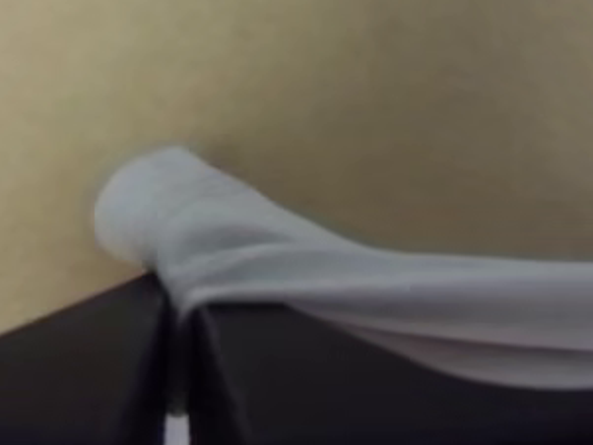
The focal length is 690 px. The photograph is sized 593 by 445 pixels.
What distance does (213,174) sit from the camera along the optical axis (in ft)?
0.544

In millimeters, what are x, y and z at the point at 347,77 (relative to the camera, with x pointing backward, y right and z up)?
(-192, 15, 41)

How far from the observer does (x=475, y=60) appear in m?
0.213

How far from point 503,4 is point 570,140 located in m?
0.055

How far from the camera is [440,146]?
19.5 centimetres

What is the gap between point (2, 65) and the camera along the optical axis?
0.158 m

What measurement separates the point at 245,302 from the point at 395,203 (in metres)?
0.097

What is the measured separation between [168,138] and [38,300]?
52 millimetres

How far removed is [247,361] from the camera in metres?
0.066

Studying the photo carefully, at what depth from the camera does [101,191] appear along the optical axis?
0.510 ft

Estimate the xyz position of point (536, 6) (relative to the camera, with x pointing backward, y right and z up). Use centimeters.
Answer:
(-23.6, 9.3, 7.6)

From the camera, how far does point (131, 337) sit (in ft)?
0.244

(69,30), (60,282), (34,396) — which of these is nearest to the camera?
(34,396)

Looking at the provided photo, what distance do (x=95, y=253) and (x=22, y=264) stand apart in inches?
0.67

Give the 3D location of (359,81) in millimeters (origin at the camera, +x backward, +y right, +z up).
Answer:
(-194, 19, 40)

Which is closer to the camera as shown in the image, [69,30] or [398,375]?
[398,375]

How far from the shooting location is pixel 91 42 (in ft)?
0.553

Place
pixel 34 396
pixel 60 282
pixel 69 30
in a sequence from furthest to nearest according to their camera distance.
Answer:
pixel 69 30 → pixel 60 282 → pixel 34 396

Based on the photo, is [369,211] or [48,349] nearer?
[48,349]

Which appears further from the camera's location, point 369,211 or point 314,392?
point 369,211

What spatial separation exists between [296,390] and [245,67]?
13.8 centimetres

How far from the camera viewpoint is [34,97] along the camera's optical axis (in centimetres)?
15.8

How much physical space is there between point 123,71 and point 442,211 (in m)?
0.094
